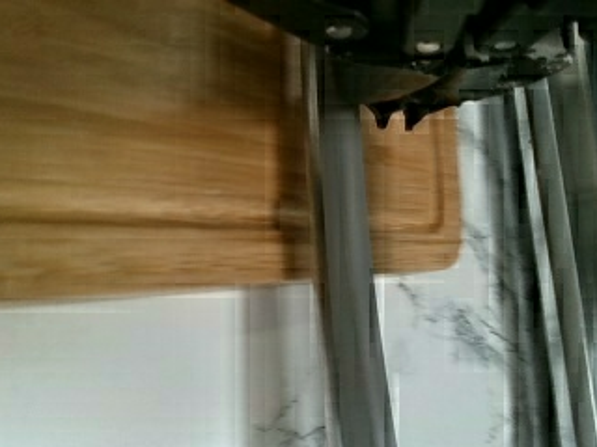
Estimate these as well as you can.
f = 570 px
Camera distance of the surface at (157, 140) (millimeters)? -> 140
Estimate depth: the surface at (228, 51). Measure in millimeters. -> 162
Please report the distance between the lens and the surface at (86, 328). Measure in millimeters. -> 140
